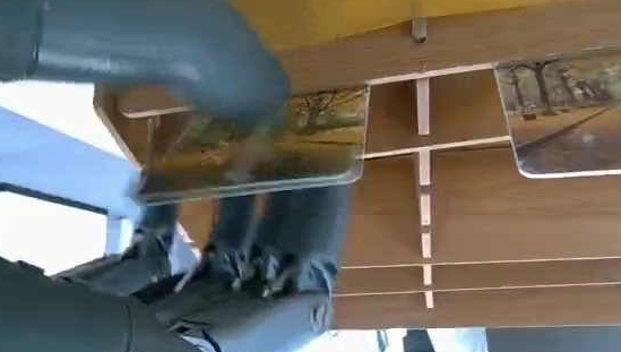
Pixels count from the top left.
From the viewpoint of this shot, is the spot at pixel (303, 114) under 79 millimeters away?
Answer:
no
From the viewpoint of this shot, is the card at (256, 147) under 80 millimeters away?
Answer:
no
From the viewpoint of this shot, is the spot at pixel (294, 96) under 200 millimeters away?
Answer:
yes
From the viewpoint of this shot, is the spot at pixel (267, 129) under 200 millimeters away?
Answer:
yes
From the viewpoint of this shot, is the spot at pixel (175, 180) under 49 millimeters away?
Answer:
no
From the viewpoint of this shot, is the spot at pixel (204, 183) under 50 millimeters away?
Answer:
no
